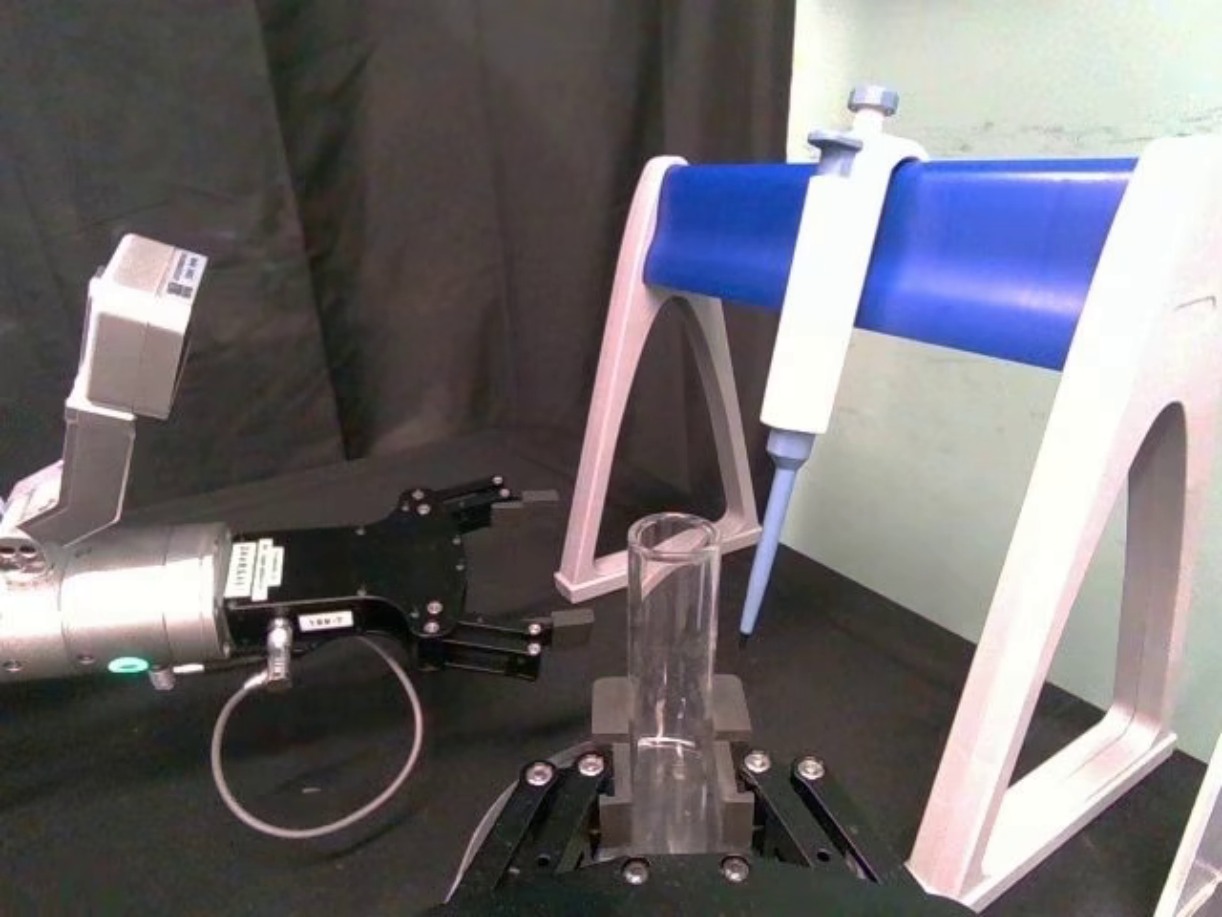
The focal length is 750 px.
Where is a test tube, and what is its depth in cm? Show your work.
Pixel: (659, 830)
Edge pixels: (631, 682), (711, 682)
Apparent size = 711 − 631 = 80 px
Actual size ≈ 1.5 cm
Distance = focal length × actual size ÷ apparent size = 750 × 1.5 ÷ 80 = 14.1 cm
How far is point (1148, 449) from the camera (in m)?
0.274
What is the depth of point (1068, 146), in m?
0.598
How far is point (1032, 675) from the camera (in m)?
0.252
